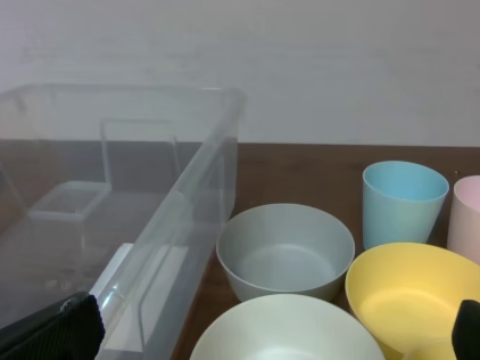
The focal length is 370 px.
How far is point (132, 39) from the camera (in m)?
0.544
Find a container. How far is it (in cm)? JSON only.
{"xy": [97, 164], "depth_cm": 47.2}
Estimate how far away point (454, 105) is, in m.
0.575
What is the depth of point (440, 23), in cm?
51.4
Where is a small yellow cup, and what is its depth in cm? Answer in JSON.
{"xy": [410, 279], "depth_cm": 33.1}
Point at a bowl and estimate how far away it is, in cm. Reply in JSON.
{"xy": [287, 348], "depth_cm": 27.0}
